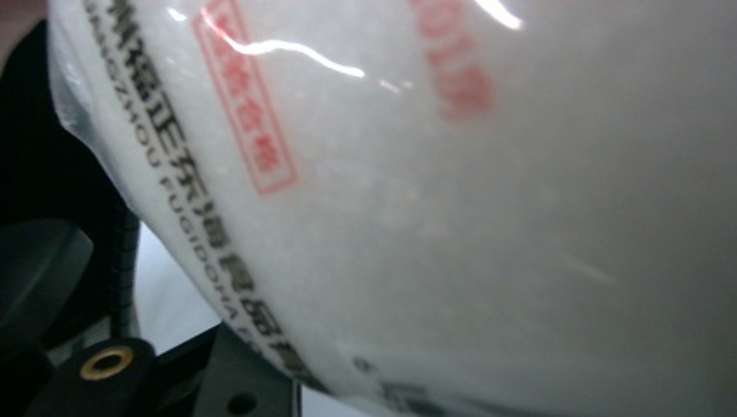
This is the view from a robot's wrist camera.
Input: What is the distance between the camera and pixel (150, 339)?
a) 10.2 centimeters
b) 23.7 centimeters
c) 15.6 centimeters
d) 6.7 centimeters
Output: b)
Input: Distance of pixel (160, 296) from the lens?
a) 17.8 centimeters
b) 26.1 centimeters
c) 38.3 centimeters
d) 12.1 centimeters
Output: b)
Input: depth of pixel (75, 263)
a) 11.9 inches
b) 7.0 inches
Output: b)
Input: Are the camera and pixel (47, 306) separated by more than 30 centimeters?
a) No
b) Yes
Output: a)
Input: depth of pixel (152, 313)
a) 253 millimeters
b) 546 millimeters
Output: a)
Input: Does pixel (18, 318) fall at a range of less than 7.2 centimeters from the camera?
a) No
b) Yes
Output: a)
